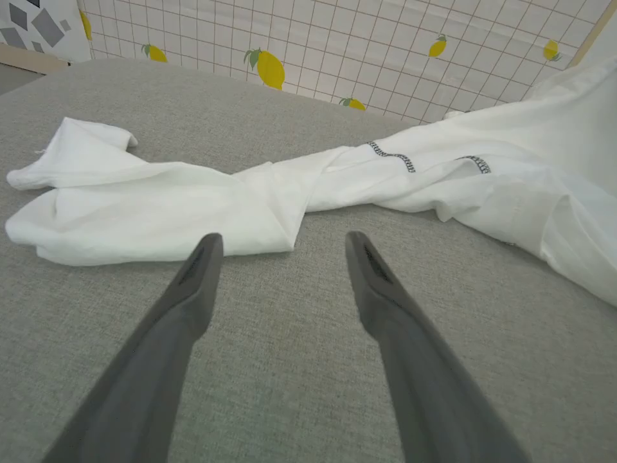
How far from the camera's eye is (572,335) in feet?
0.642

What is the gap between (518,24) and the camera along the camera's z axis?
70.1cm

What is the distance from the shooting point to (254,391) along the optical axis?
0.138 m

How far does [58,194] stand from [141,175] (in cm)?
4.8

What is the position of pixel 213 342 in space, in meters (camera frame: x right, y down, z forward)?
(-0.045, 0.053, 0.147)

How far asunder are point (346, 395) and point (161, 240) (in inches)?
4.67

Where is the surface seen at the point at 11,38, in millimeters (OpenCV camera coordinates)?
(-971, -635, 870)

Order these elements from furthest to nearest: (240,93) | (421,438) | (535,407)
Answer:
1. (240,93)
2. (535,407)
3. (421,438)

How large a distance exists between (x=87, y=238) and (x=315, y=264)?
0.124m

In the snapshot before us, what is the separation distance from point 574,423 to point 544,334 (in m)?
0.047

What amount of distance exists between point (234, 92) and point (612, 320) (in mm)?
371

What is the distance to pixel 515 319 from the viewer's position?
19.5 cm

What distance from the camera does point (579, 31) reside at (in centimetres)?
69.3

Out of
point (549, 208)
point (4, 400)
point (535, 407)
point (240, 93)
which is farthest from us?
point (240, 93)

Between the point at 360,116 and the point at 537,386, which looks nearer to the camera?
the point at 537,386

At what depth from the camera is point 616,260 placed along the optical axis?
0.208 m

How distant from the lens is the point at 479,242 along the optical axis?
23.5 cm

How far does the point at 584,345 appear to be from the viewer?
0.634 feet

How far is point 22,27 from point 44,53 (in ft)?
0.294

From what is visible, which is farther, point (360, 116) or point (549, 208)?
point (360, 116)

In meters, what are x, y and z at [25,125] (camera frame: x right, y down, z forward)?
(-0.236, -0.089, 0.230)

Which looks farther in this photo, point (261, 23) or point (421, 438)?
point (261, 23)

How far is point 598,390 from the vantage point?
175 mm
